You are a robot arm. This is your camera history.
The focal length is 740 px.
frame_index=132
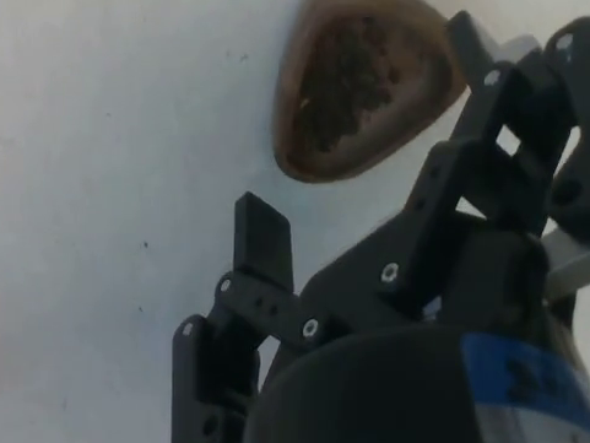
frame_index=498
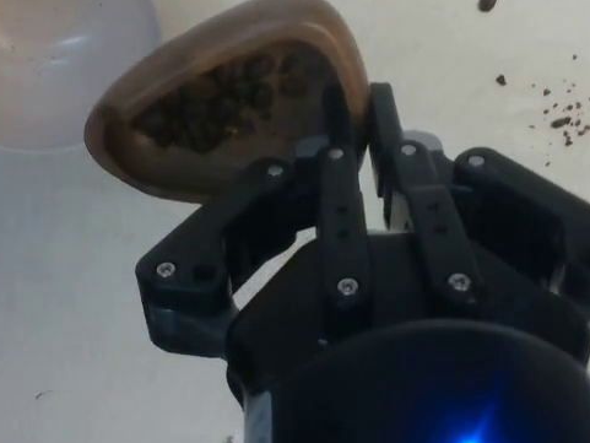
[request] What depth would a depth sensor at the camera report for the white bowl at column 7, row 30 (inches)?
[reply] 14.2 inches
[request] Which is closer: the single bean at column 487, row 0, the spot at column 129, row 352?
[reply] the single bean at column 487, row 0
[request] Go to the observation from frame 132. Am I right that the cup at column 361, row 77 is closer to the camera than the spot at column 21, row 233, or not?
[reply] yes
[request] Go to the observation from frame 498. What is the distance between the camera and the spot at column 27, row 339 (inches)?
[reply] 19.7 inches
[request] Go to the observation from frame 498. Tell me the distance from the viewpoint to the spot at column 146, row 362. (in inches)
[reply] 21.0 inches
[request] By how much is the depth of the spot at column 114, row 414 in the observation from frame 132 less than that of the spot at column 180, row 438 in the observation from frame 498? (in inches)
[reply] 4.4 inches
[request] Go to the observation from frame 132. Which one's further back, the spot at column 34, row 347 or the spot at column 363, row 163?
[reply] the spot at column 34, row 347
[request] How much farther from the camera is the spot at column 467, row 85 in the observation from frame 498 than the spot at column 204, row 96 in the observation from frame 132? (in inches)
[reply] 3.9 inches
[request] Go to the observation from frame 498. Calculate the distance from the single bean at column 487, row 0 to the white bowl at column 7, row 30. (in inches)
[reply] 9.7 inches
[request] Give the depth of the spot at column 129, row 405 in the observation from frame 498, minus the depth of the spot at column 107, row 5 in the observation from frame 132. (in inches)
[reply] 9.9 inches
